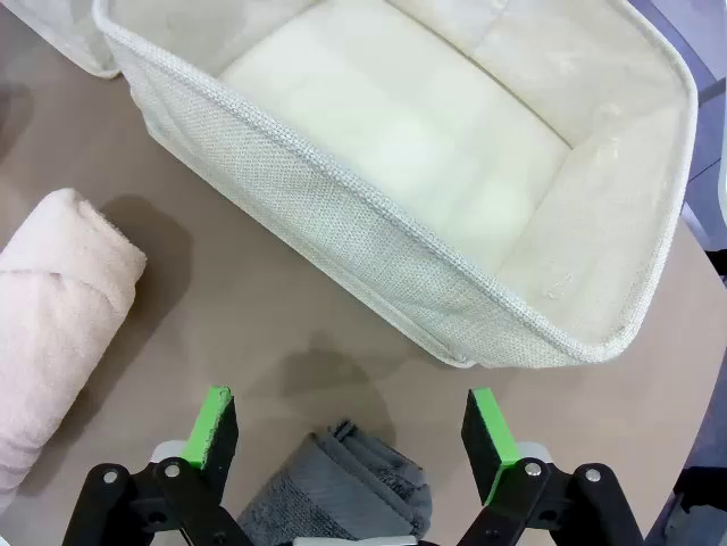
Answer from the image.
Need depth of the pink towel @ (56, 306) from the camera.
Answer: 15.3 cm
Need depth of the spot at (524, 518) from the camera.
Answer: 7.3 cm
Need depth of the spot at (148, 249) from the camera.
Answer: 22.7 cm
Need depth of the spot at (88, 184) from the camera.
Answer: 22.2 cm
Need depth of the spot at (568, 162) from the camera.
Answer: 28.9 cm
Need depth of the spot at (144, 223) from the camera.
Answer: 22.8 cm
